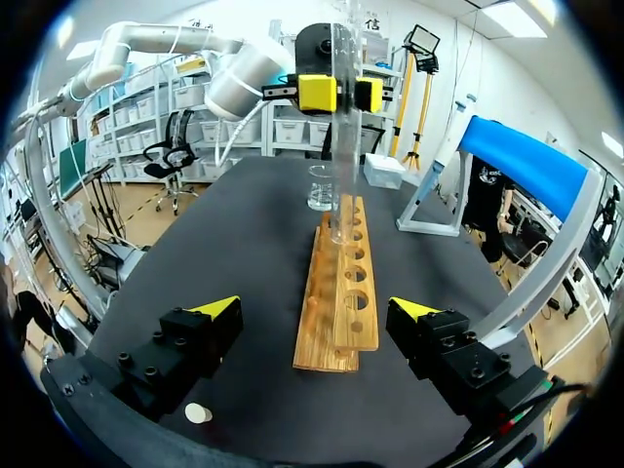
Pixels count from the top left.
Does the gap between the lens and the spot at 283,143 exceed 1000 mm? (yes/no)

yes

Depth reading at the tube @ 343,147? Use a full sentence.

In this image, the depth of the tube @ 343,147 is roughly 127 mm.

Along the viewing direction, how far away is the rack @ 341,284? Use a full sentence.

Along the camera's viewing axis, the rack @ 341,284 is 179 mm out.

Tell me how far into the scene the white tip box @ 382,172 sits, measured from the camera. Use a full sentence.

In this image, the depth of the white tip box @ 382,172 is roughly 557 mm.

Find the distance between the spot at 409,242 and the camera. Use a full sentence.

From the lens, the spot at 409,242 is about 375 mm away.

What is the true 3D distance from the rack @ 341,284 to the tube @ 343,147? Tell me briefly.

Straight-line distance, the rack @ 341,284 to the tube @ 343,147: 116 mm.

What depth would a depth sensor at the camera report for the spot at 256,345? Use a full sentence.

The scene depth at the spot at 256,345 is 198 mm.

